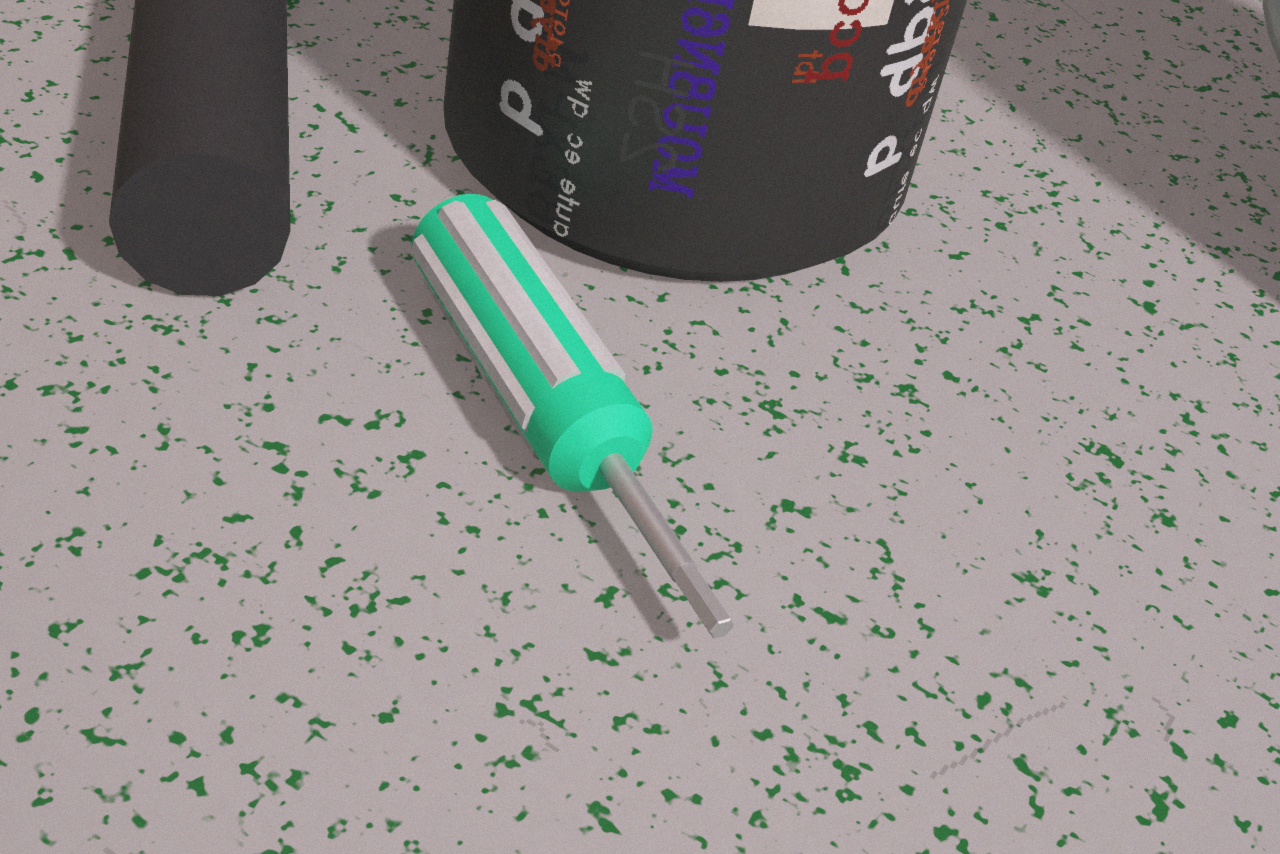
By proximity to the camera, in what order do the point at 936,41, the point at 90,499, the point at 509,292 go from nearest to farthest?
1. the point at 90,499
2. the point at 509,292
3. the point at 936,41

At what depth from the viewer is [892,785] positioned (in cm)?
20.3

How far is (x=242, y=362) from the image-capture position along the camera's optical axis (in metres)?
0.242

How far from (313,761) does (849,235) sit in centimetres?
12.7

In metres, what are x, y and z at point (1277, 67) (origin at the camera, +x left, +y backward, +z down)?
(-0.138, -0.369, -0.078)

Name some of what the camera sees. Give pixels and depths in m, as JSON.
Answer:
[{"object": "screwdriver", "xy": [548, 369], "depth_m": 0.227}]

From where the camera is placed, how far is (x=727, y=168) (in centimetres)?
25.4

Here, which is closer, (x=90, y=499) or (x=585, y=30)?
(x=90, y=499)

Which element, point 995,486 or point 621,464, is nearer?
point 621,464

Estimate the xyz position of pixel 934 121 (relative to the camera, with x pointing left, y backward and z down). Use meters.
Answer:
(-0.056, -0.327, -0.059)

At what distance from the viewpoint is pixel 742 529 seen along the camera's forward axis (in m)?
0.232

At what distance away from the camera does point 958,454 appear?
252 mm

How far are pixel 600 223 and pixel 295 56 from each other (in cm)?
8.0

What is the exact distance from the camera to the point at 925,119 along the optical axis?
27.4 centimetres

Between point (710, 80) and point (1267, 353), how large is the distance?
0.361 feet

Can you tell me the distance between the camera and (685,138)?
9.85 inches

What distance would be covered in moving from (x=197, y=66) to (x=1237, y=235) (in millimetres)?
186

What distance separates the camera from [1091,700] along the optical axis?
0.717ft
